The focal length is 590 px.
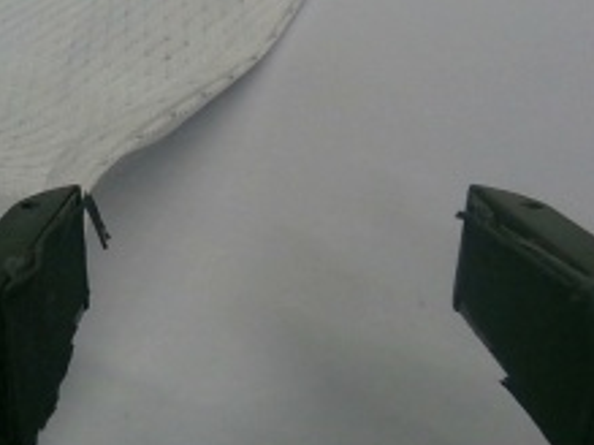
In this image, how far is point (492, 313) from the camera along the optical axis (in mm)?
98

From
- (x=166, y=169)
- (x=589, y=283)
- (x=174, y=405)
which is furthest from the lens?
(x=166, y=169)

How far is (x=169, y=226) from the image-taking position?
161 millimetres

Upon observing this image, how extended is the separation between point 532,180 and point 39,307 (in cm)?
14.5

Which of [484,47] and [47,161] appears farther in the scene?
[484,47]

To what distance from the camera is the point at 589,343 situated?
0.08 m

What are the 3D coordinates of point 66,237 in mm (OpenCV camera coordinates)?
(-35, 2, 86)

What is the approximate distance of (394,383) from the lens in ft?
0.48

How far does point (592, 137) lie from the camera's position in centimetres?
18.5

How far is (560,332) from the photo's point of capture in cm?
8.3

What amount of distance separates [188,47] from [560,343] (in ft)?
0.48

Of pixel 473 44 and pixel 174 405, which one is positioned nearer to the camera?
pixel 174 405

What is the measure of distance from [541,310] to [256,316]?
0.08 meters

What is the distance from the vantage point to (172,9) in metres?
0.20

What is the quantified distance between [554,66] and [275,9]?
0.09 meters

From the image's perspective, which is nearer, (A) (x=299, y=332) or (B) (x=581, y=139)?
(A) (x=299, y=332)

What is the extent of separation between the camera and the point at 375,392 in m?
0.15

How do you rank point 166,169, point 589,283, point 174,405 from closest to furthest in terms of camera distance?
point 589,283 < point 174,405 < point 166,169

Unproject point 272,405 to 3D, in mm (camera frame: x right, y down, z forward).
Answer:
(-6, 43, 142)

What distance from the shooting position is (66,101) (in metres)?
0.18

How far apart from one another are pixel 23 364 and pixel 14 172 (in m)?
0.11

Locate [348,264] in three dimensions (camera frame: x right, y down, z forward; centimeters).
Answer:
(1.3, 1.1, 16.0)

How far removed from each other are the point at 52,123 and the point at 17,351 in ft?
0.40
